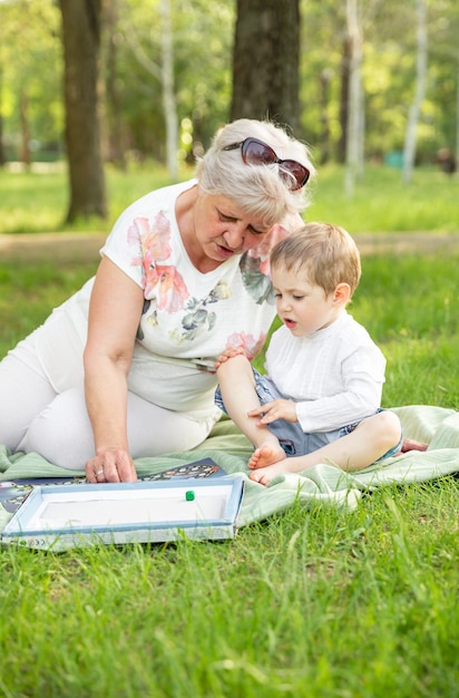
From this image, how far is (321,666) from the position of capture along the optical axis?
1.61 metres

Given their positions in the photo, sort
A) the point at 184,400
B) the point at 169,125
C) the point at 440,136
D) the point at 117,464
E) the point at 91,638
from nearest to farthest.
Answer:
the point at 91,638
the point at 117,464
the point at 184,400
the point at 169,125
the point at 440,136

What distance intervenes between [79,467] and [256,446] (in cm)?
67

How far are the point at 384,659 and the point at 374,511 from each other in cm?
88

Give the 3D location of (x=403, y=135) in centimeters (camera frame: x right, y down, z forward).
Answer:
(953, -1166, 4894)

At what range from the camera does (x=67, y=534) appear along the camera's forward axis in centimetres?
240

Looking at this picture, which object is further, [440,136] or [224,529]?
[440,136]

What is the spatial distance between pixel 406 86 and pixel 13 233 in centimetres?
3134

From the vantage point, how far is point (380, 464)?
2977 mm

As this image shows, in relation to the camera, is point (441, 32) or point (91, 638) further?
point (441, 32)

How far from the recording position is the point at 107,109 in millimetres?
37219

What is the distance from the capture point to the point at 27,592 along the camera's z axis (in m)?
2.08

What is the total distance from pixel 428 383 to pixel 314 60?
2893 centimetres

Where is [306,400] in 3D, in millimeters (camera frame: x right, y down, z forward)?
(269, 180, 3109)

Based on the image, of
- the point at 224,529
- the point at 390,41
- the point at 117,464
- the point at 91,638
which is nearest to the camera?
the point at 91,638

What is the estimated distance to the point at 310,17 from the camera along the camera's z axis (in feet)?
73.6

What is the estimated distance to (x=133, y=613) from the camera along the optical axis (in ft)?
6.53

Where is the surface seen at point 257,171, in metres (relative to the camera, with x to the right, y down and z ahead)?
(0.09, -0.56, 2.83)

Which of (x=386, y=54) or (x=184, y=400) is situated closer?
(x=184, y=400)

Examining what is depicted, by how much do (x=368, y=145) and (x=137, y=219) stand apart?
158ft

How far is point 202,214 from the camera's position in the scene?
9.77ft

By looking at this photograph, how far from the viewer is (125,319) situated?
3096mm

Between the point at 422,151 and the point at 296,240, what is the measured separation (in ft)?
168
